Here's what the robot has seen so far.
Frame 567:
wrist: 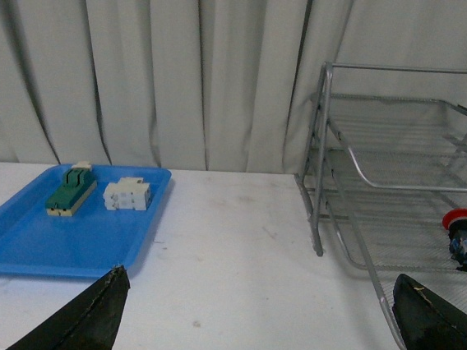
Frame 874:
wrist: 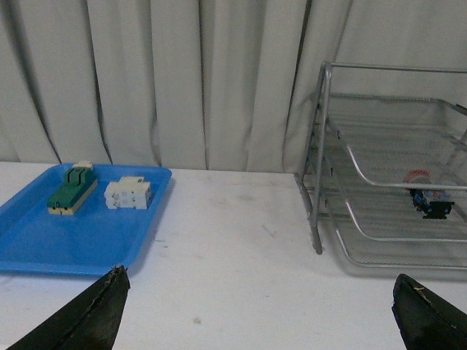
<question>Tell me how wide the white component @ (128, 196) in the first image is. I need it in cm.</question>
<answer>8.1</answer>
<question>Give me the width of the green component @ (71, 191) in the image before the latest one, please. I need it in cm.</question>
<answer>5.3</answer>
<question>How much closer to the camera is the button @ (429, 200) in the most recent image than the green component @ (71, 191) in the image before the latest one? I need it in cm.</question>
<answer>9.0</answer>
